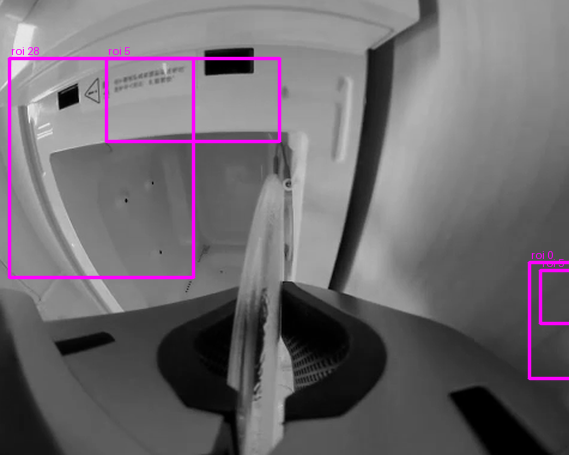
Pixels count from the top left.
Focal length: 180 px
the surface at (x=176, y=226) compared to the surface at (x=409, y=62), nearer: the surface at (x=409, y=62)
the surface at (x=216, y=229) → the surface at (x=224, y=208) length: 58 mm
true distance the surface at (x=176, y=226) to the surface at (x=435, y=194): 379 mm
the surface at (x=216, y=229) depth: 401 mm
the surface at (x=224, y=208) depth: 376 mm
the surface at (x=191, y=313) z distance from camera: 72 mm
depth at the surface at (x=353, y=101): 75 mm
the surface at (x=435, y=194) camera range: 62 mm
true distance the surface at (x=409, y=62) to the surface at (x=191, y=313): 152 mm
